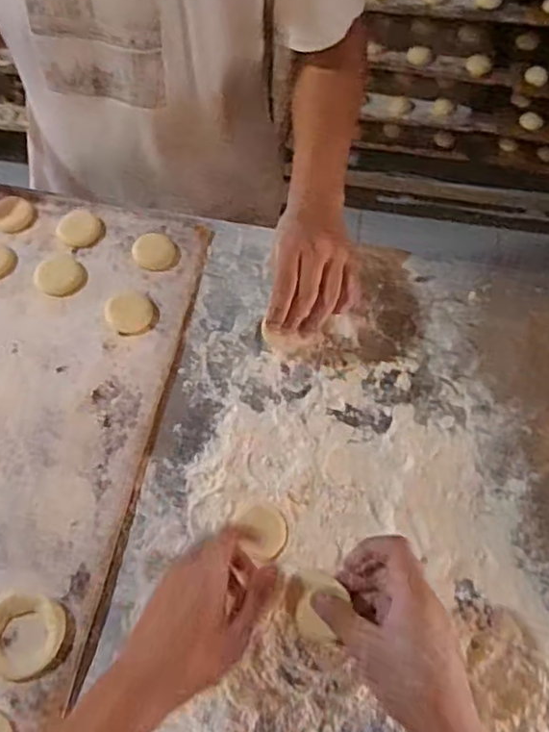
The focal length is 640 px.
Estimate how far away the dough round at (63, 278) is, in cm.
71.5
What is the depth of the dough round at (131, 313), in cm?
67.6
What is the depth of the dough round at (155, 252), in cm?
72.3
